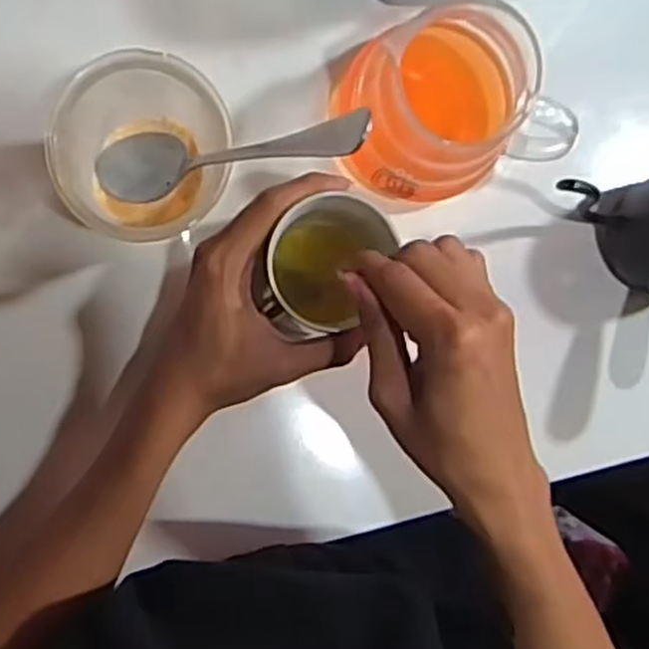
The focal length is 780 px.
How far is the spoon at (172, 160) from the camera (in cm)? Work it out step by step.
Edges: (95, 172), (362, 144)
Actual size parallel to the image plane ≈ 13.3 cm
Size in pixels = sqrt((362 - 95)^2 + (172 - 144)^2) = 268 px
Distance = focal length * actual size / size in pixels = 780 * 13.3 / 268 = 38.7 cm
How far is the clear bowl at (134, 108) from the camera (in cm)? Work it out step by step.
Edges: (138, 48), (138, 243)
Actual size parallel to the image plane ≈ 10.7 cm
Size in pixels = 243 - 48 = 195 px
Distance = focal length * actual size / size in pixels = 780 * 10.7 / 195 = 42.8 cm
